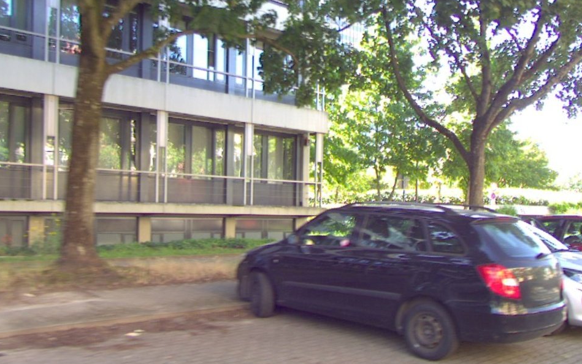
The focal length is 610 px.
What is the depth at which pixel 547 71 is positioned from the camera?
19.7m

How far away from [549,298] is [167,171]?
49.6ft

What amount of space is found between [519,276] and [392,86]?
14.8 metres

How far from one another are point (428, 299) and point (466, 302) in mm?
440

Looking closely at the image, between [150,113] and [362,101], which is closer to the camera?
[150,113]

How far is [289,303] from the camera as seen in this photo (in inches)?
299

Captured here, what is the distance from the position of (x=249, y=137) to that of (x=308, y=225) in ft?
48.9

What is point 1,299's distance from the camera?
7300mm

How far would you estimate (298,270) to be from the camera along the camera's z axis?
7.42 m

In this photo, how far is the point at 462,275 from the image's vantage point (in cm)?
591

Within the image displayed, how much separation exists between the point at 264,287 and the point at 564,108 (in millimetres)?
15610

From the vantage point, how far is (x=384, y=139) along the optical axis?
28.8 m

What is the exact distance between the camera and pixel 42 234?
1255 centimetres

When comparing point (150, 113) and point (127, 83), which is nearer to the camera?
point (127, 83)

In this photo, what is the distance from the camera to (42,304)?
725cm

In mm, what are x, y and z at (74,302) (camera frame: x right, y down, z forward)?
(-2695, 1434, 7332)

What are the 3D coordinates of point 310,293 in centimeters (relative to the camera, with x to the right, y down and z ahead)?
(23, 126, 717)

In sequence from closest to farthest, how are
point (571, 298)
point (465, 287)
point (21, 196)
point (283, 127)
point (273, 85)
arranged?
point (465, 287) → point (571, 298) → point (273, 85) → point (21, 196) → point (283, 127)

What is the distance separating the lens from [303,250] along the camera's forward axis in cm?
731

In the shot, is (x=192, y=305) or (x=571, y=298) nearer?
(x=571, y=298)

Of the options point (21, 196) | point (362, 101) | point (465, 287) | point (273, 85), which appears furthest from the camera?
point (362, 101)

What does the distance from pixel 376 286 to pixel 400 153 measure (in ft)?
69.8

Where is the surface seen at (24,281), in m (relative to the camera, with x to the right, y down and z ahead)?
(-3.62, 1.29, 7.98)
